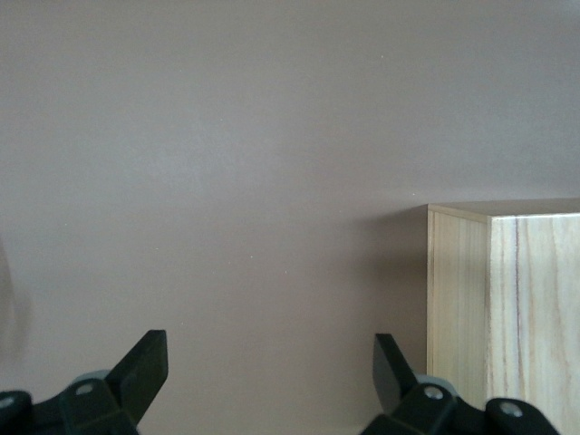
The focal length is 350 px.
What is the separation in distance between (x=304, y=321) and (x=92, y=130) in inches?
19.94

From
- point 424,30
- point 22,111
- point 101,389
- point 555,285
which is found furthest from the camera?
point 22,111

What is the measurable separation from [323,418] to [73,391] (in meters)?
0.641

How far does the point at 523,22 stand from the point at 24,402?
0.751 meters

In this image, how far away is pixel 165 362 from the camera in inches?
6.25

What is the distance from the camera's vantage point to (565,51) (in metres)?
0.569

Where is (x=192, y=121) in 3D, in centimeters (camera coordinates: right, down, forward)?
(-17.3, -17.2, 60.6)

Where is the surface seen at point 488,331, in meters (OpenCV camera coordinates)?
(0.233, 0.131, 0.415)

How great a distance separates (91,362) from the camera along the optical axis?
0.662 meters

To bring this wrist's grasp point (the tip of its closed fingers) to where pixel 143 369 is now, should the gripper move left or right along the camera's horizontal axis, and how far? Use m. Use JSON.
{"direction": "left", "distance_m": 0.045}

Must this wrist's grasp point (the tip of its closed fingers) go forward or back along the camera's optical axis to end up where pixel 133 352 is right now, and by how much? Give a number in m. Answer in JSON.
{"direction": "back", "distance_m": 0.030}

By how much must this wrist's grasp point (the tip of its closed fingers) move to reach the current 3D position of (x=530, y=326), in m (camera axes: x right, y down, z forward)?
(0.289, 0.061, 0.244)

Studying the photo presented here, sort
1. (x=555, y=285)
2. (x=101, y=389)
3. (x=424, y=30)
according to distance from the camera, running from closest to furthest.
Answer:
(x=101, y=389) < (x=555, y=285) < (x=424, y=30)

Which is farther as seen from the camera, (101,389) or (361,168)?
(361,168)

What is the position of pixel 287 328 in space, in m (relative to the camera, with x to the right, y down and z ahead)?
(-0.009, 0.195, 0.638)

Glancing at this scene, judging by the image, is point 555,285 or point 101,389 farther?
point 555,285

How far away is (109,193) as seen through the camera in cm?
62.6

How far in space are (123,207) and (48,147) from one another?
17.1 centimetres

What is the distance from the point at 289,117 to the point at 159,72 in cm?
23.6

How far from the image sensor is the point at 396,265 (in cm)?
61.8

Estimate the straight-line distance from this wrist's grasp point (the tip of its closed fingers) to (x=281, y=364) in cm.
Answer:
52.2

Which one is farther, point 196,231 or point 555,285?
point 196,231

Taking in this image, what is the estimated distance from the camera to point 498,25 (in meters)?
0.569

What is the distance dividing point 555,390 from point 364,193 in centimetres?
36.7

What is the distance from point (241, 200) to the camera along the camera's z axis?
2.025 ft

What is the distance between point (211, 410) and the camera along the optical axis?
0.661 meters

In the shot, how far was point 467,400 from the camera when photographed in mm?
474
